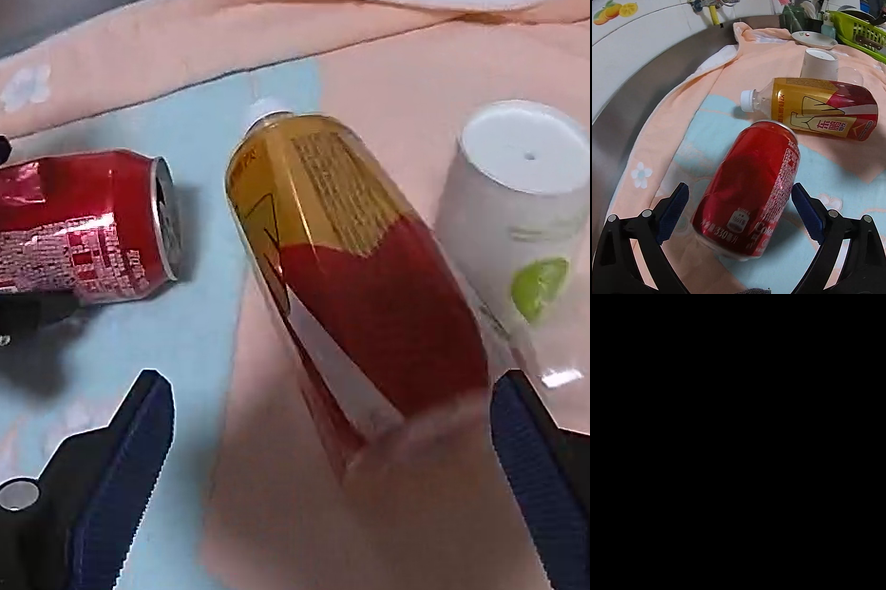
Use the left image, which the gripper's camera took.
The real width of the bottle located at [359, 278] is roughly 6 centimeters.
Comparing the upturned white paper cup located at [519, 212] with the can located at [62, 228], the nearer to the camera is the upturned white paper cup.
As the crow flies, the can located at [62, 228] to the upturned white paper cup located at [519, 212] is 17 centimeters.
